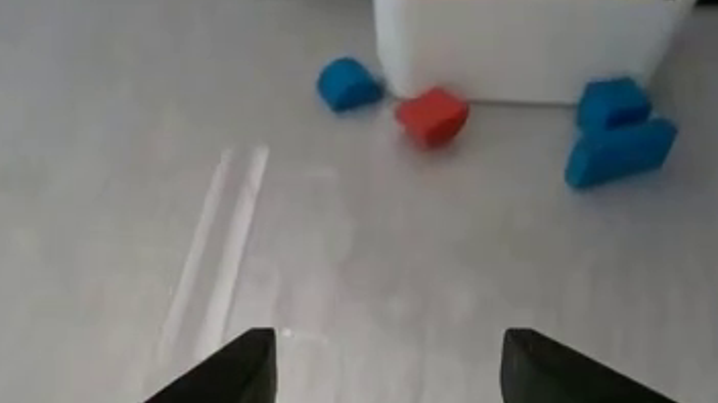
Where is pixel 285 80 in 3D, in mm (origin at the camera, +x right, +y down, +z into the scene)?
(-54, -86, 479)

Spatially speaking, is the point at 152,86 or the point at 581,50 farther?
the point at 152,86

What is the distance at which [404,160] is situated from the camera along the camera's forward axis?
1.379 feet

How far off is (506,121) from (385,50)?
3.63 inches

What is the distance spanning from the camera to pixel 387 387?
12.21 inches

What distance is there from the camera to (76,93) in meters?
0.47

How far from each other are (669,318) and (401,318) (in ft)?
0.44

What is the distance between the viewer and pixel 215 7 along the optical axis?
1.799ft

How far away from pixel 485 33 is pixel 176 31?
0.812 ft

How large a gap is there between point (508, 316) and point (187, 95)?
27.0 cm

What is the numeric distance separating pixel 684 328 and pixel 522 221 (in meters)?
0.10

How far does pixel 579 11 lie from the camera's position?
1.327 ft

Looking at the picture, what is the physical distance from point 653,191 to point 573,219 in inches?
2.25

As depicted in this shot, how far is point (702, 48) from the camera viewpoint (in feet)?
1.67

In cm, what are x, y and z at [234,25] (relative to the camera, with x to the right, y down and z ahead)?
(-10.0, -13.9, 52.9)

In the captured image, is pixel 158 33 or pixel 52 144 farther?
pixel 158 33

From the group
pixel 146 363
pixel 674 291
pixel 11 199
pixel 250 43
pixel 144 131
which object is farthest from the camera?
pixel 250 43

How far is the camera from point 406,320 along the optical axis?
1.105ft

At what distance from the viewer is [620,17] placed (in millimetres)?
407

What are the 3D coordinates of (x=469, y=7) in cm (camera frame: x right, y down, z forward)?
(6.4, -11.5, 40.7)

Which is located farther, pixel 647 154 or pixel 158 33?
pixel 158 33

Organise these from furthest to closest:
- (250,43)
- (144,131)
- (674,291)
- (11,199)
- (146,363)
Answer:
(250,43) > (144,131) > (11,199) > (674,291) > (146,363)

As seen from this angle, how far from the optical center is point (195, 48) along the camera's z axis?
0.51 meters
